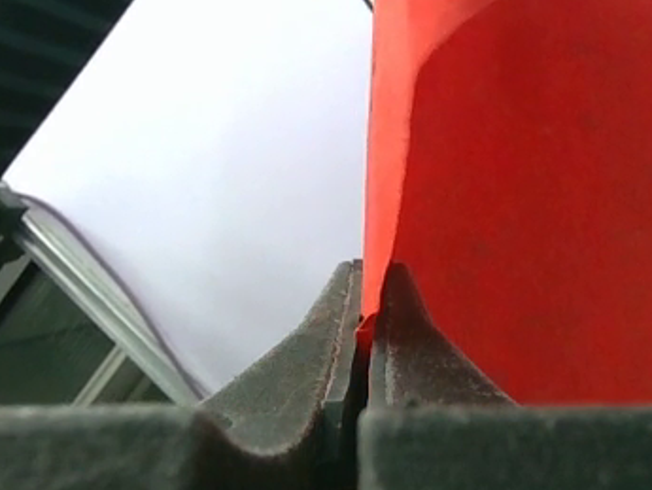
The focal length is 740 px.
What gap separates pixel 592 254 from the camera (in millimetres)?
165

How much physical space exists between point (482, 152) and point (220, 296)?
756mm

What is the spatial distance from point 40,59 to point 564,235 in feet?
8.716

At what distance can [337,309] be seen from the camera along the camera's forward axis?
0.119 meters

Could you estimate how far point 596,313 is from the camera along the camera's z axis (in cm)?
17.0

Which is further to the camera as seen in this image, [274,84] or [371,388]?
[274,84]

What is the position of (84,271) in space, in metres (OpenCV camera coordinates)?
(-0.285, 0.030, 0.920)

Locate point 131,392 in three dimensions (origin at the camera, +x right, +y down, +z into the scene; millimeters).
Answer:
(-682, 518, 2767)

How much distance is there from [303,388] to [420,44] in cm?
6.1

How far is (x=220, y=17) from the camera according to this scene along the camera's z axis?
89.6 cm

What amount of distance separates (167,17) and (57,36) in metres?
1.798

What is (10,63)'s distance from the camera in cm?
246.0

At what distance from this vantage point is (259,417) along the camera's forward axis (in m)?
0.078

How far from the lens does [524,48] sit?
14.5cm

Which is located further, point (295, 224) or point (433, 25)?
point (295, 224)

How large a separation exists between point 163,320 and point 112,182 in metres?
0.184

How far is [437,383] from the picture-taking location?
0.087 metres

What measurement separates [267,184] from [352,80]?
6.11 inches

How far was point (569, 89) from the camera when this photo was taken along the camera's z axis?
0.152 meters

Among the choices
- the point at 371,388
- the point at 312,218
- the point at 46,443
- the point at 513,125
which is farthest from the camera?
the point at 312,218

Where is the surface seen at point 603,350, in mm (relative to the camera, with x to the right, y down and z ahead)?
(66, 25, 173)

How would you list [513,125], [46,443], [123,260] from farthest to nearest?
[123,260] > [513,125] > [46,443]
